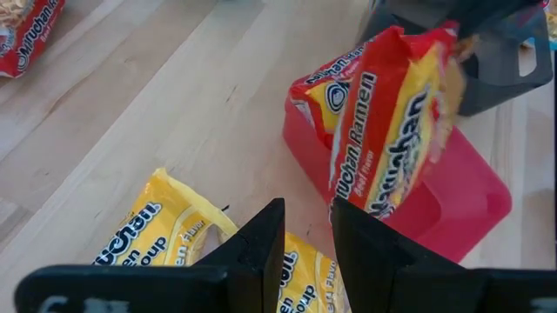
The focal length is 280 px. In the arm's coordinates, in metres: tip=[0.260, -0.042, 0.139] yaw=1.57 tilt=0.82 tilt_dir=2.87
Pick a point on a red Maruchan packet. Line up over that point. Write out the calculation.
Red Maruchan packet: pixel (28, 16)
Going straight down, the gripper lands at: (246, 253)
Gap right in the image: about -0.197 m
Gap up in the image: about 0.179 m
Image right, in the arm's axes = (cos(yaw), sin(yaw)) = (cos(1.57), sin(1.57)) = (0.001, 1.000)
Image up, in the arm's axes = (-sin(yaw), cos(yaw)) = (-1.000, 0.001)
Move = gap right * image right + gap up * image up = -0.197 * (0.001, 1.000) + 0.179 * (-1.000, 0.001) = (-0.179, -0.197) m
Goal = tip + move = (0.260, -0.042) + (-0.179, -0.197) = (0.081, -0.239) m
Length of the move = sqrt((-0.179)^2 + (-0.197)^2) = 0.266 m
Lined up before the move (within 0.02 m)? 0.266 >= 0.02, so no
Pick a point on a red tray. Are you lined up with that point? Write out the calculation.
Red tray: pixel (457, 204)
Going straight down, the gripper lands at: (246, 253)
Gap right in the image: about 0.208 m
Gap up in the image: about 0.048 m
Image right, in the arm's axes = (cos(yaw), sin(yaw)) = (cos(1.57), sin(1.57)) = (0.001, 1.000)
Image up, in the arm's axes = (-sin(yaw), cos(yaw)) = (-1.000, 0.001)
Move = gap right * image right + gap up * image up = 0.208 * (0.001, 1.000) + 0.048 * (-1.000, 0.001) = (-0.048, 0.208) m
Goal = tip + move = (0.260, -0.042) + (-0.048, 0.208) = (0.212, 0.166) m
Length of the move = sqrt((-0.048)^2 + 0.208^2) = 0.213 m
Lined up (within 0.02 m)? 0.213 >= 0.02, so no
